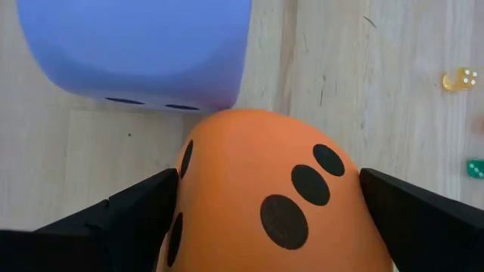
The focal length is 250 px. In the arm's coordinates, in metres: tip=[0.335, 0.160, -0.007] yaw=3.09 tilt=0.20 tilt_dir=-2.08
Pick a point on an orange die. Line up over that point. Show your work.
Orange die: at (264, 188)
Where the gripper would land: (268, 178)
Gap right in the image ≈ -0.006 m
Gap up in the image ≈ 0.007 m (measured in the arm's xy plane; from this camera angle, the point appears below the landing spot)
Image right, in the arm's axes = (cos(yaw), sin(yaw)) = (cos(3.09), sin(3.09)) = (-0.999, 0.052)
Image up, in the arm's axes = (-sin(yaw), cos(yaw)) = (-0.052, -0.999)
Move = gap right · image right + gap up · image up = -0.006 · (-0.999, 0.052) + 0.007 · (-0.052, -0.999) = (0.006, -0.007) m
Goal = tip + move = (0.335, 0.160) + (0.006, -0.007) = (0.341, 0.153) m
Distance to move = √(0.006² + (-0.007)²) = 0.009 m
Lined up already (within 0.02 m)? 0.009 < 0.02, so yes
